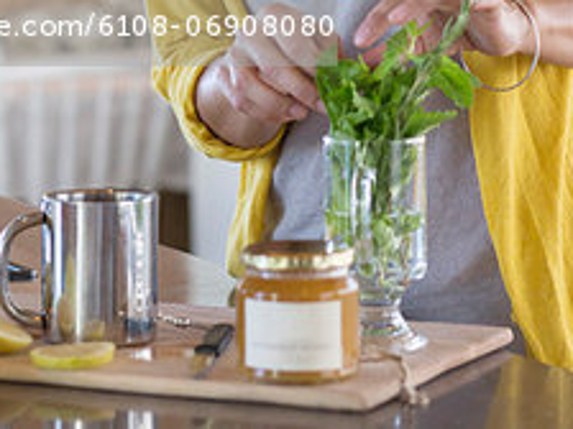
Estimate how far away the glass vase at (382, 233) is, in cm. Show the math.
Opposite edges: (375, 140), (378, 352)
True span ≈ 14.4 cm
Span in pixels = √((378 − 375)² + (352 − 140)²) = 212 px
Focal length ≈ 2810 px
Depth = focal length × true span / span in pixels = 2810 × 14.4 / 212 = 190.9 cm
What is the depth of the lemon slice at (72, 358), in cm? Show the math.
Opposite edges: (30, 359), (115, 354)
True span ≈ 5.7 cm
Span in pixels = √((115 − 30)² + (359 − 354)²) = 85 px
Depth = focal length × true span / span in pixels = 2810 × 5.7 / 85 = 188.4 cm
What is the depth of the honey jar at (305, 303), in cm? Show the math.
Opposite edges: (298, 241), (298, 382)
True span ≈ 9.1 cm
Span in pixels = 382 − 241 = 141 px
Depth = focal length × true span / span in pixels = 2810 × 9.1 / 141 = 181.4 cm
